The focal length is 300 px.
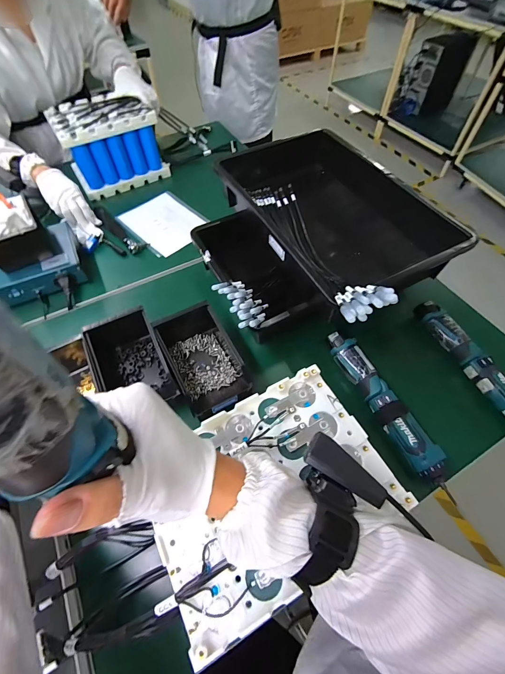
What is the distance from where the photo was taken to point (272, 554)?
0.628ft

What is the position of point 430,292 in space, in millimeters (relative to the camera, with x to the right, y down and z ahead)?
(378, -94, 645)

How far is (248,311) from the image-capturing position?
0.491 metres

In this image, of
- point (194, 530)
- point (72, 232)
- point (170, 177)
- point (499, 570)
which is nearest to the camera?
point (194, 530)

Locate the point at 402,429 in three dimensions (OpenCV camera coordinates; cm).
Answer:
(22.0, 13.5, 44.3)

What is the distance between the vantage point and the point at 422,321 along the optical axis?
570 millimetres

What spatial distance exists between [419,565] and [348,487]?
0.063 metres

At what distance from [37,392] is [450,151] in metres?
2.720

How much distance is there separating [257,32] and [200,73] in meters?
0.251

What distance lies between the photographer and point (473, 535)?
3.376ft

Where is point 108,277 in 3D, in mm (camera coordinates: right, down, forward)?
(-314, -130, 661)

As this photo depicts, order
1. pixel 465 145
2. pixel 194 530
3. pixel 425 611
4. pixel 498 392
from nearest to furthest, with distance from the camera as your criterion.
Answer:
pixel 425 611 < pixel 194 530 < pixel 498 392 < pixel 465 145

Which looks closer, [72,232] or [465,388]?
[465,388]

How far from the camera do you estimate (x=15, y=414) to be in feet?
0.291

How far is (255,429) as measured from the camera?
0.339 metres

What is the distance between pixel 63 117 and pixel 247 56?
712mm

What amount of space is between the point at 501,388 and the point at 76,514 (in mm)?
579

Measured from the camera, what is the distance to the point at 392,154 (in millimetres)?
2298

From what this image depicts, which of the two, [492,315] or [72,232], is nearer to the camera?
[72,232]

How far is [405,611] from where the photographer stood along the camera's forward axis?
7.78 inches

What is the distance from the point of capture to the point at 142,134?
780mm

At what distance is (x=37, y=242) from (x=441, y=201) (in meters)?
2.576

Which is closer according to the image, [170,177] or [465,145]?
[170,177]
